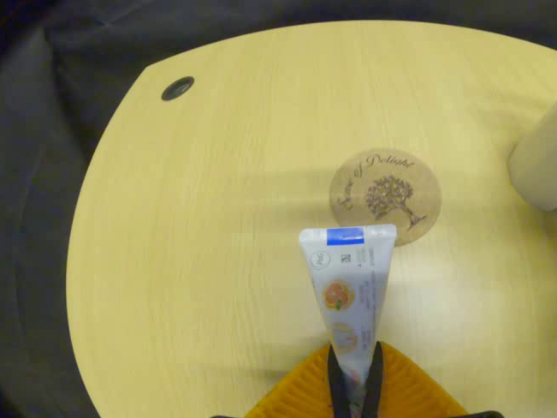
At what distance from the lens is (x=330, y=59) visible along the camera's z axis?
0.742 feet

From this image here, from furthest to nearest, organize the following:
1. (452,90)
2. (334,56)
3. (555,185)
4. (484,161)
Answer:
1. (334,56)
2. (452,90)
3. (484,161)
4. (555,185)

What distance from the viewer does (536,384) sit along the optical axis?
0.274 ft

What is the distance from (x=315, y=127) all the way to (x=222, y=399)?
243 millimetres

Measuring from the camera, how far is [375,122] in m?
0.19

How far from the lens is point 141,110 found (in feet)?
0.93

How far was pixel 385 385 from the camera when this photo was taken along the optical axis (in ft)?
0.28

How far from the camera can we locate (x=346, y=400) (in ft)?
0.26

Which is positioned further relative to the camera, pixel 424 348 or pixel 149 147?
pixel 149 147

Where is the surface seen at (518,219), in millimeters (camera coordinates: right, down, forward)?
(163, 5, 132)

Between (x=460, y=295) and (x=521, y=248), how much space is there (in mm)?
60

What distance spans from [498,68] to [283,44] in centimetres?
23.5

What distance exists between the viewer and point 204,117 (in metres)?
0.24

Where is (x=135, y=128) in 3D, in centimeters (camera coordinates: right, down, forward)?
(-17.3, -10.5, 27.2)

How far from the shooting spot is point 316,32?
0.25 meters

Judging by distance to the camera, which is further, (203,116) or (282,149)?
(203,116)

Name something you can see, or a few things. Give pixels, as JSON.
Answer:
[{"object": "toothpaste", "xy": [348, 295]}]

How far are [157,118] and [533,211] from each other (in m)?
0.36
